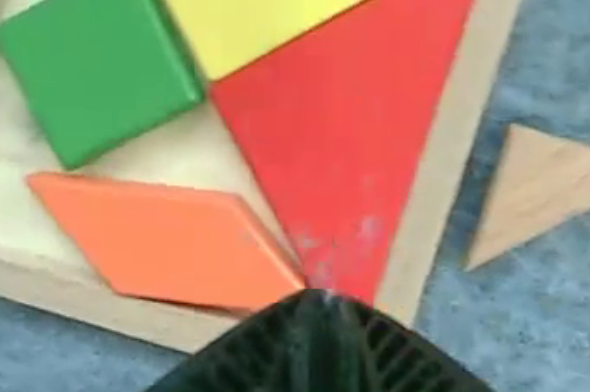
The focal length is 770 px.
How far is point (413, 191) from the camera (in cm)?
16.9
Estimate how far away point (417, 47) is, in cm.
16.5
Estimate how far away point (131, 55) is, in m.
0.167
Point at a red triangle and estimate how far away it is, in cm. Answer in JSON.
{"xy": [346, 136], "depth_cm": 16.9}
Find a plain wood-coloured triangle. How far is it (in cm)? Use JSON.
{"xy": [549, 184], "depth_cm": 16.9}
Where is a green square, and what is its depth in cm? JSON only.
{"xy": [97, 61], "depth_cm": 16.8}
